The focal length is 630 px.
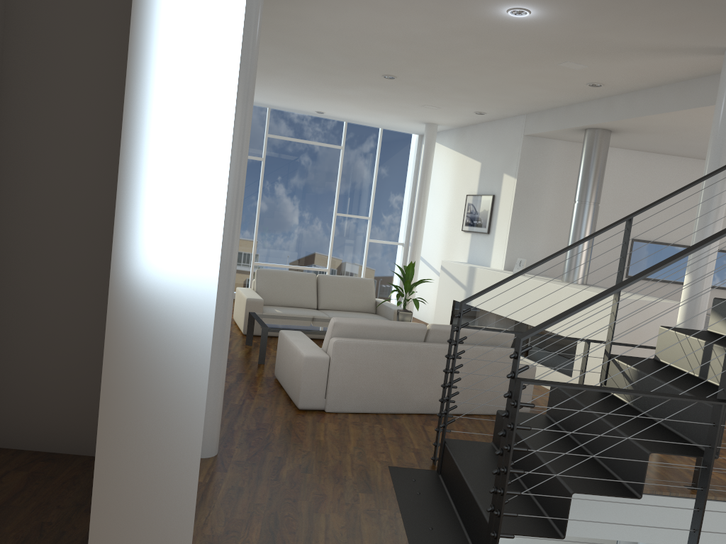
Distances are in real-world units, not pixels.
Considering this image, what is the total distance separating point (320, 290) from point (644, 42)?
3745mm

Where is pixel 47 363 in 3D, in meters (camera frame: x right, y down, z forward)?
(-1.34, 0.32, 2.68)

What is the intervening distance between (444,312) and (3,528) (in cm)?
521

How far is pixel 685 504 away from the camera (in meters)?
3.16

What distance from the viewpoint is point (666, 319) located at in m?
4.60

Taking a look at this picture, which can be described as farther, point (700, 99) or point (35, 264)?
point (700, 99)

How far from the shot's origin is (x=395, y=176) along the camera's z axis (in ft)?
27.8

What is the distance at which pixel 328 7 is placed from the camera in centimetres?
379

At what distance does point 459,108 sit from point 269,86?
1.95 m

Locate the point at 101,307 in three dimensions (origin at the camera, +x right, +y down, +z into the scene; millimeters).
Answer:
(-1108, 79, 2667)

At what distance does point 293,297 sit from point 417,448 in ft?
10.5

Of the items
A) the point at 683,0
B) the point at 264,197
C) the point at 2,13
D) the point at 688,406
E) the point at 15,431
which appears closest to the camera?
the point at 688,406

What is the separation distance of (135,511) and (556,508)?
178 centimetres

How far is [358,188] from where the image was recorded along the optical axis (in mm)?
8324

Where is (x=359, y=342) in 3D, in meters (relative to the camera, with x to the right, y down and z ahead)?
(-0.02, 0.32, 3.75)

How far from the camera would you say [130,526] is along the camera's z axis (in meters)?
0.84

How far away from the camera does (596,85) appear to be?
479 centimetres

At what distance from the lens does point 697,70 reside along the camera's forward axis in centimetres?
413

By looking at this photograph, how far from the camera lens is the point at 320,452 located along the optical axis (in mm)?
3100

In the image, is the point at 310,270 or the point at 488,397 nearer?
the point at 488,397

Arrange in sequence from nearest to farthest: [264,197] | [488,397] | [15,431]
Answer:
[15,431] → [488,397] → [264,197]

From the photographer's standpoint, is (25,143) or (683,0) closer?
(25,143)

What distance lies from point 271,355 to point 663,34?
3.49 meters
